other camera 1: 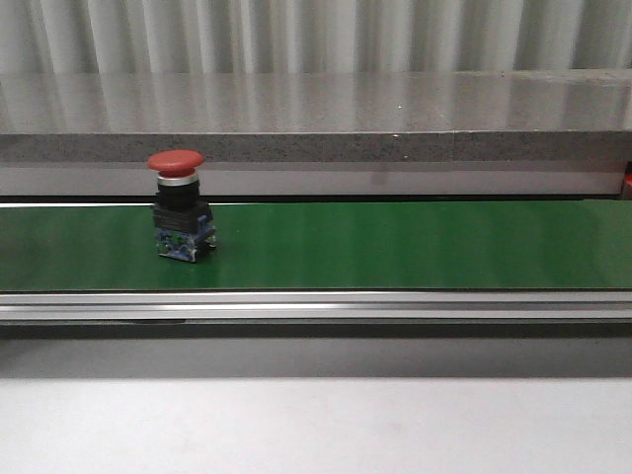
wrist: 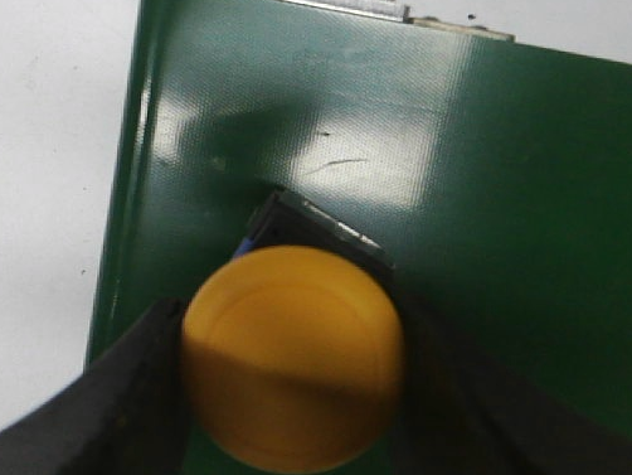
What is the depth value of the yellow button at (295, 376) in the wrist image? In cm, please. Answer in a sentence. The scene depth at the yellow button at (295, 376) in the wrist image is 10.8 centimeters.
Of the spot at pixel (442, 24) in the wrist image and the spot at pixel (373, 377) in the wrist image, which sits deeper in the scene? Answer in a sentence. Checking the spot at pixel (442, 24) in the wrist image against the spot at pixel (373, 377) in the wrist image, the farther from the camera turns out to be the spot at pixel (442, 24) in the wrist image.
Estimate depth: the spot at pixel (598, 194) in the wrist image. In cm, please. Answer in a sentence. Measured from the camera, the spot at pixel (598, 194) in the wrist image is 19.4 centimeters away.
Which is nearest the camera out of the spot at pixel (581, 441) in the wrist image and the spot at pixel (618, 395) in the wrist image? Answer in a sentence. Of the spot at pixel (581, 441) in the wrist image and the spot at pixel (618, 395) in the wrist image, the lower depth value goes to the spot at pixel (581, 441) in the wrist image.
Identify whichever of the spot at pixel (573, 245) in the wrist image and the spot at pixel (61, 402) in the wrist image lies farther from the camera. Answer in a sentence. Out of the spot at pixel (573, 245) in the wrist image and the spot at pixel (61, 402) in the wrist image, the one further from the camera is the spot at pixel (573, 245) in the wrist image.
